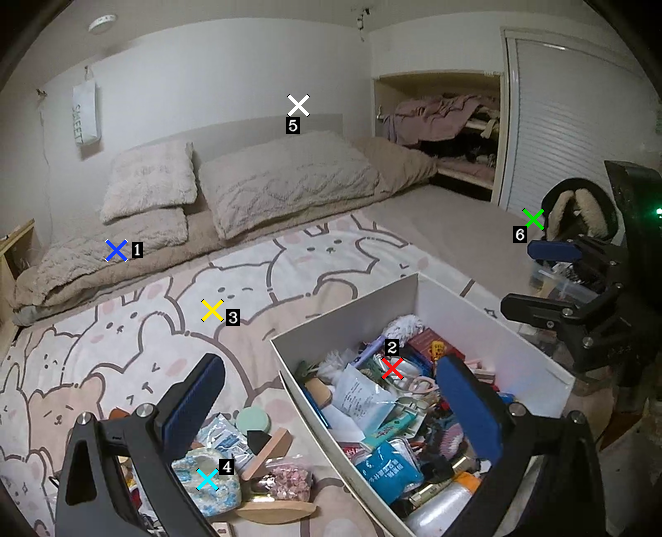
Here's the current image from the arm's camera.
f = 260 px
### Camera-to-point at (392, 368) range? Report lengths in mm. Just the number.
351

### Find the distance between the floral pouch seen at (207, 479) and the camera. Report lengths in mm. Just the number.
209

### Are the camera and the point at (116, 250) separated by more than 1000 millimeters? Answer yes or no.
no

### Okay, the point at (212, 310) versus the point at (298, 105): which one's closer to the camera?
point at (212, 310)

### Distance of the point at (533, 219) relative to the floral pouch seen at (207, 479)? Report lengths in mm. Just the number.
1246

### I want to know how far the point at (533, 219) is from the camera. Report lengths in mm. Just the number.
773

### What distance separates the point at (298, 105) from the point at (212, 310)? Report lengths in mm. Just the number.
1097

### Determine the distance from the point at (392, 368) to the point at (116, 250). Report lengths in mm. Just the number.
838

